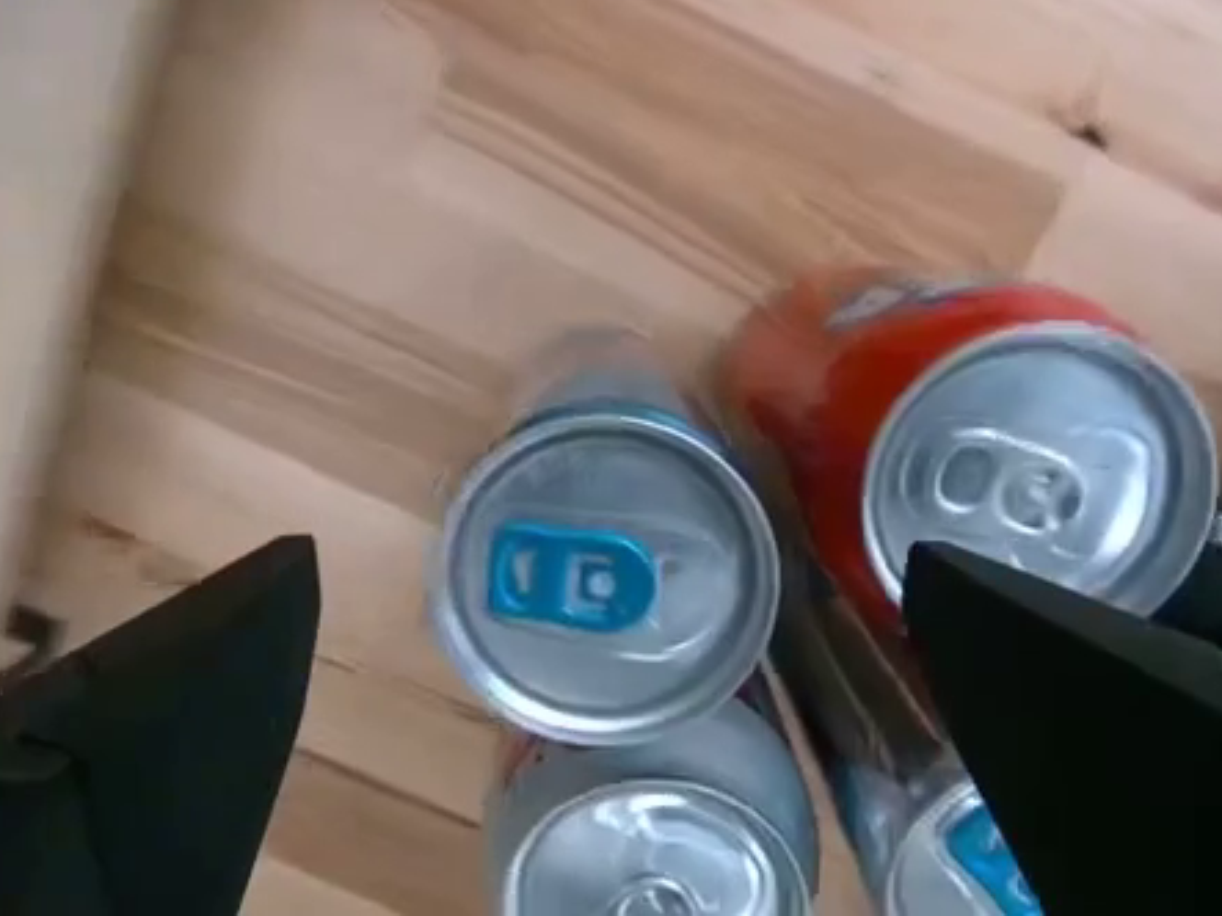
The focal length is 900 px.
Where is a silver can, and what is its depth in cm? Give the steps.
Position in the image: (602, 580)
Edges: (503, 442), (707, 714)
Size in pixels = sqrt((707 - 503)^2 + (714 - 442)^2) = 340 px
True size ≈ 5.2 cm
Distance from the camera = focal length * true size / size in pixels = 900 * 5.2 / 340 = 13.8 cm
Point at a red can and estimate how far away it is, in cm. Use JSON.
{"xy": [977, 420], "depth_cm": 13.8}
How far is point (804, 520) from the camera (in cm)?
16.4
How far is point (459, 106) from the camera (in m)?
0.25
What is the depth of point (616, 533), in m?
0.13
